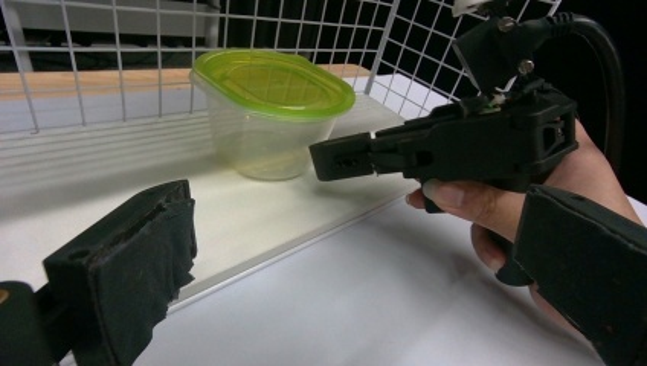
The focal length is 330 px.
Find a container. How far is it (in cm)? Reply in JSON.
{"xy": [261, 142], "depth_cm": 20.8}
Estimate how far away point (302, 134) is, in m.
0.210
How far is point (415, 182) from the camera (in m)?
0.289
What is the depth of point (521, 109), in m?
0.153
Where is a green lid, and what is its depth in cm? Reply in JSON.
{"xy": [267, 80], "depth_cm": 25.5}
